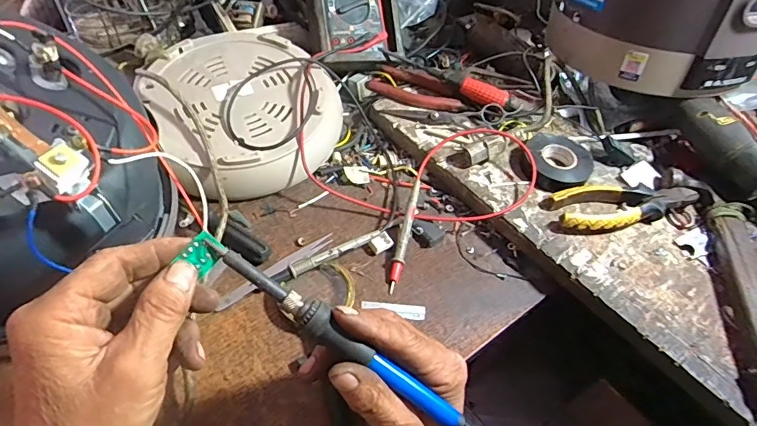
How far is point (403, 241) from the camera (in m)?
0.456
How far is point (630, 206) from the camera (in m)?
0.472
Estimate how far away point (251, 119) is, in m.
0.486
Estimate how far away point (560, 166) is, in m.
0.494
